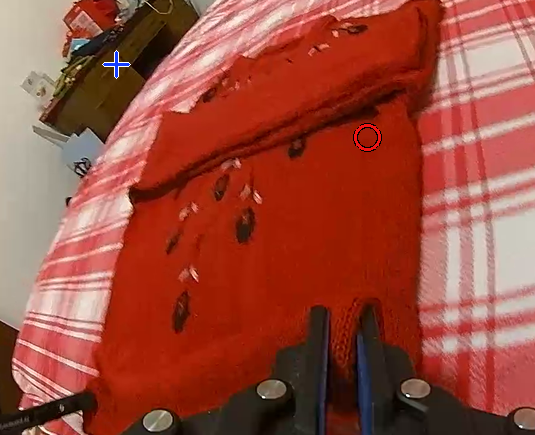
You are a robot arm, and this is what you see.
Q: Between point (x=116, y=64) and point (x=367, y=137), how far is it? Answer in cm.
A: 198.0 centimeters
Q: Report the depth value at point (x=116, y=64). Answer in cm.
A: 181.1 centimeters
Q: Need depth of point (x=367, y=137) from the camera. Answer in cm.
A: 24.1 centimeters
